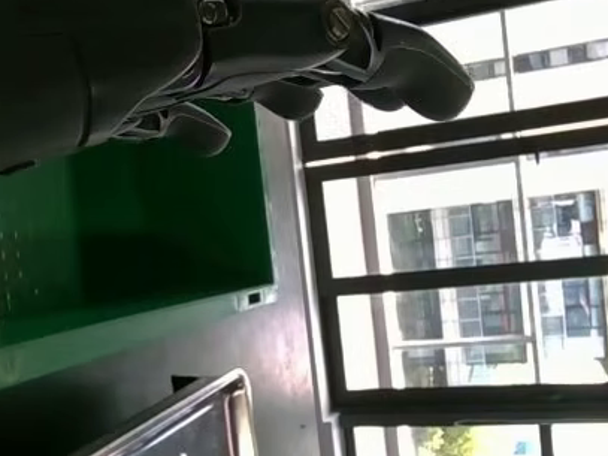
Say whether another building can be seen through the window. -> Yes, it can
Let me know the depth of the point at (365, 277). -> 3.43 m
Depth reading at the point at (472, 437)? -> 3.25 m
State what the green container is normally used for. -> It is normally used for holding or storing things.
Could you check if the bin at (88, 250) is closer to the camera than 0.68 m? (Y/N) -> Y
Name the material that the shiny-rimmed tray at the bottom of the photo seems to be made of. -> Shiny metal
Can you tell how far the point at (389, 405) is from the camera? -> 3.37 m
